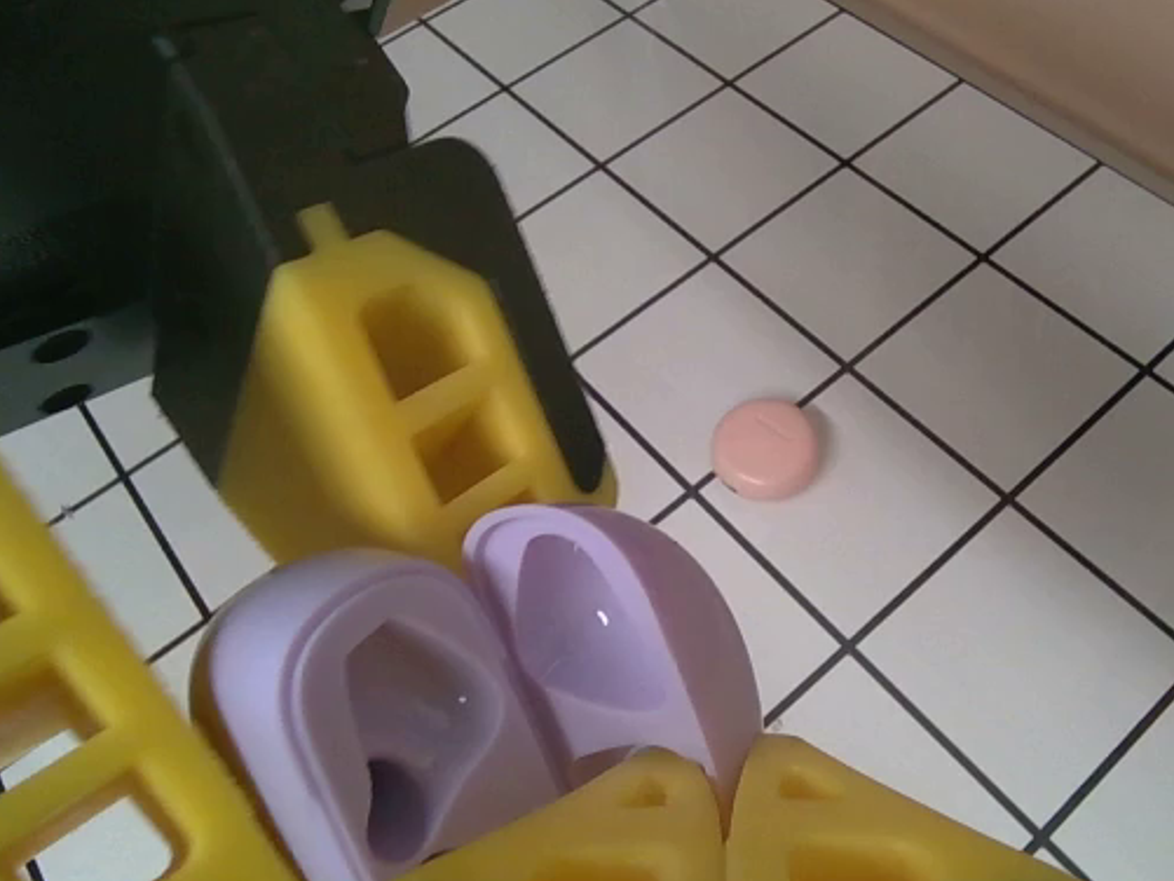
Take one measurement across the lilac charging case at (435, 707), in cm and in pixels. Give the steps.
Physical size ≈ 4.4 cm
Edge pixels: (236, 767), (732, 619)
Apparent size = √((732 - 236)² + (767 - 619)²) = 518 px
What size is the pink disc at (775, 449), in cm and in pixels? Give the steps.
Physical size ≈ 4.7 cm
Edge pixels: (713, 449), (818, 449)
Apparent size = 818 - 713 = 105 px
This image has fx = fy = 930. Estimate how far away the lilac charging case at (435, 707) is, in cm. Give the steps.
Depth = focal length · physical size / apparent size = 930 · 4.4 / 518 = 7.9 cm
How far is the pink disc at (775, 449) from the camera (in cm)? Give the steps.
Depth = focal length · physical size / apparent size = 930 · 4.7 / 105 = 41.6 cm
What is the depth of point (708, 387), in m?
0.45
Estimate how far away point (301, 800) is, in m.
0.07
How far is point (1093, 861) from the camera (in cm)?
33.4
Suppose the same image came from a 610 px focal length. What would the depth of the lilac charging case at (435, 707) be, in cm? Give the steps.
Depth = focal length · physical size / apparent size = 610 · 4.4 / 518 = 5.2 cm
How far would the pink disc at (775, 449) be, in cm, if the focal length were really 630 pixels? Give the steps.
Depth = focal length · physical size / apparent size = 630 · 4.7 / 105 = 28.2 cm
